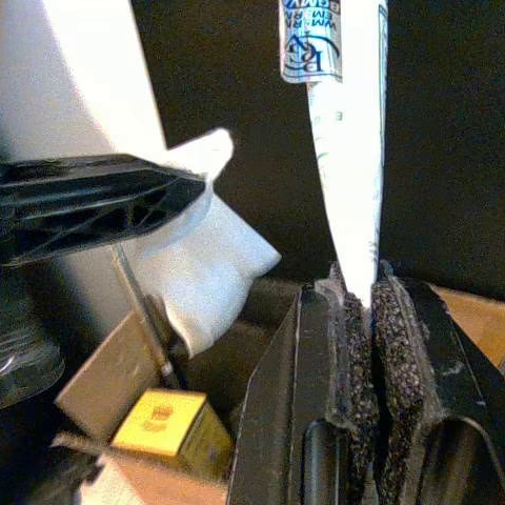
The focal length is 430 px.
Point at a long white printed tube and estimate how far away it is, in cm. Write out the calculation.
Location: (348, 107)
Edges: (316, 152), (382, 154)
Span in pixels = √((382 − 316)² + (154 − 152)²) = 66 px
Actual span ≈ 1.4 cm
Distance = focal length × actual span ÷ span in pixels = 430 × 1.4 ÷ 66 = 9.1 cm
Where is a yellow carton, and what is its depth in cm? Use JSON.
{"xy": [173, 426], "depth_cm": 53.0}
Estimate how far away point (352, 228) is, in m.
0.090
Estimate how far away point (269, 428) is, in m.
0.062
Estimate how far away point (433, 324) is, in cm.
7.4
